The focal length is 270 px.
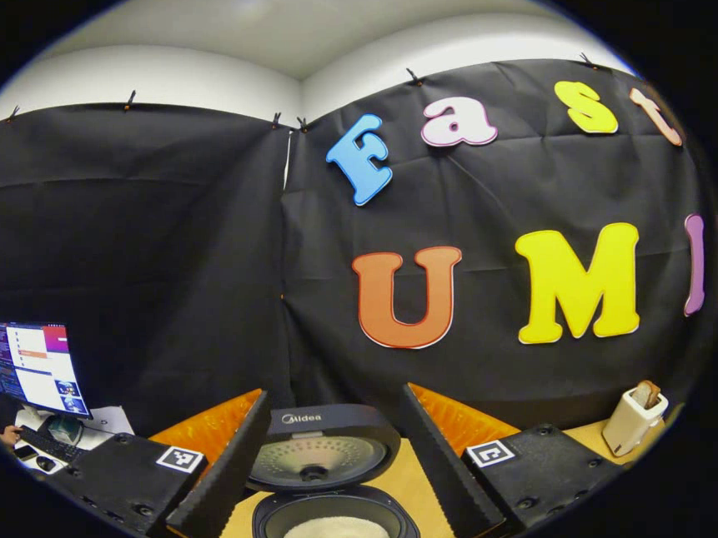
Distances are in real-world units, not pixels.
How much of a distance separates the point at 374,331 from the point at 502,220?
0.454 meters

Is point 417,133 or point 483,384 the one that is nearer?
point 483,384

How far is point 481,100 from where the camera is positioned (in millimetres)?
531

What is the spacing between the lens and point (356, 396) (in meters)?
0.693

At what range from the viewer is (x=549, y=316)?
0.459m

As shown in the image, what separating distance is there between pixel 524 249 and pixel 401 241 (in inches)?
12.35

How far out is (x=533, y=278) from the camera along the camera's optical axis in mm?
487

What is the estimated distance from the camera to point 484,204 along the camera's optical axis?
562 mm

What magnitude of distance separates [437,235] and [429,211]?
0.075m

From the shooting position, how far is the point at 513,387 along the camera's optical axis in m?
0.484

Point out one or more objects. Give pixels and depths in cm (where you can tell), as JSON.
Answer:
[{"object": "rice cooker", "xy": [323, 475], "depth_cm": 24.1}, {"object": "toaster", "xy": [630, 419]}, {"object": "monitor", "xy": [32, 366]}]

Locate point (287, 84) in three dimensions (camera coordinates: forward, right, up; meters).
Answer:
(1.288, -0.430, 1.385)

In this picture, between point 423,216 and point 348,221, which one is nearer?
point 423,216

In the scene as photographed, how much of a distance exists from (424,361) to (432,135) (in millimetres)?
676

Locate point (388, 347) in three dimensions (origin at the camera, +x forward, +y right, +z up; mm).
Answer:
(662, 79, -233)

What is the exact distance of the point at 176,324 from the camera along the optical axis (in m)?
0.641

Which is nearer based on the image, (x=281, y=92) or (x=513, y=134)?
(x=513, y=134)

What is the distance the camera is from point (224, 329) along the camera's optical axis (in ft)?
2.324
